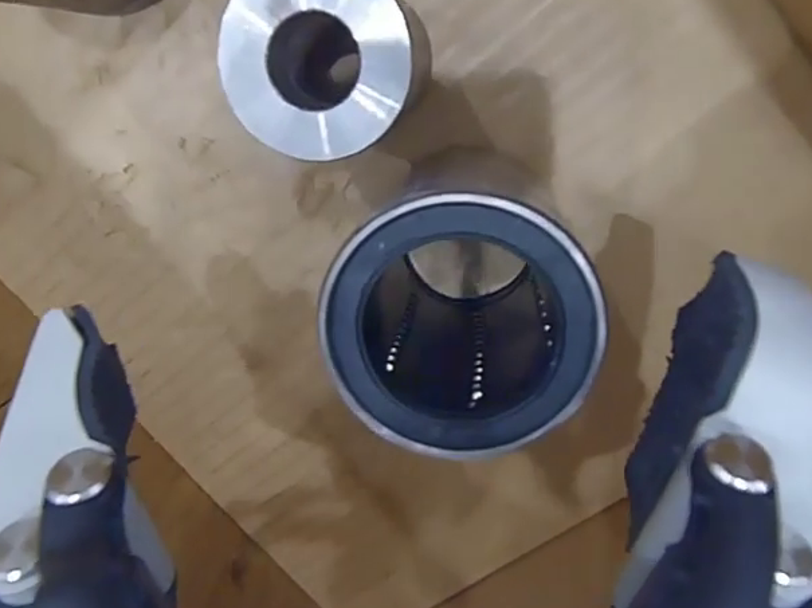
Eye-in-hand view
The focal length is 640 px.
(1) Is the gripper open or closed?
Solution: The gripper is open, with its two fingers spread wide apart.
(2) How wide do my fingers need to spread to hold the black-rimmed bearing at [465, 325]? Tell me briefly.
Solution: From the image, the width of the black-rimmed bearing at [465, 325] is estimated at 4.9 cm.
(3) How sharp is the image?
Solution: The image is somewhat soft and grainy, though the main objects are still clear enough to make out.
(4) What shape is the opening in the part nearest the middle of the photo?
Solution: Round
